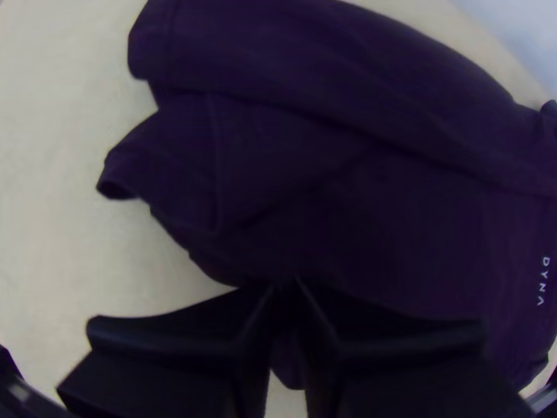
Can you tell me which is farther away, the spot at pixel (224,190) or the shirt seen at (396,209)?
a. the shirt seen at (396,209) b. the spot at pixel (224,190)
a
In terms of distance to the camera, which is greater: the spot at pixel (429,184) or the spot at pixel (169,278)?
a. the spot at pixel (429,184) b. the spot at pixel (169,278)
a
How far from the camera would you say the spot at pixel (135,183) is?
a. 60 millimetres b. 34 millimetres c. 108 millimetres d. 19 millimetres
c
